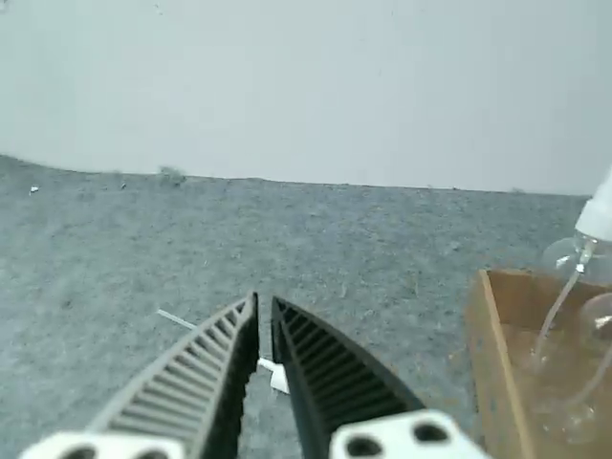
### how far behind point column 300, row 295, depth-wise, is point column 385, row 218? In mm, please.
74

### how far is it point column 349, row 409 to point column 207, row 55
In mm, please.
408

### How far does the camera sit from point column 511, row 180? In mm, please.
455

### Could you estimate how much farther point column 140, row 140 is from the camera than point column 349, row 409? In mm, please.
393

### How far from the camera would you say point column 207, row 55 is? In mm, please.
420

